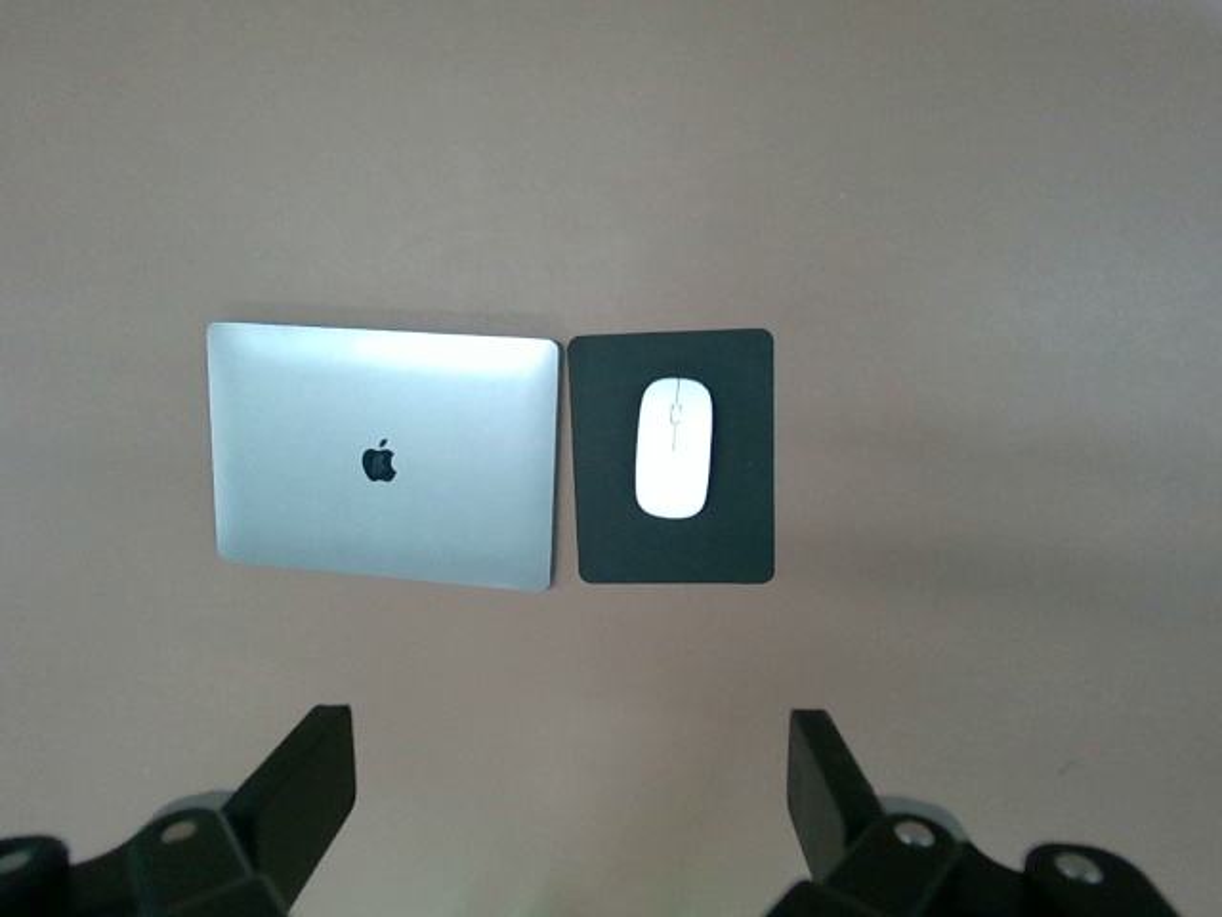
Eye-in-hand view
Of the laptop and the white mouse, the narrower object in reality is the white mouse.
The horizontal direction the laptop must move in the image to reach the white mouse is right.
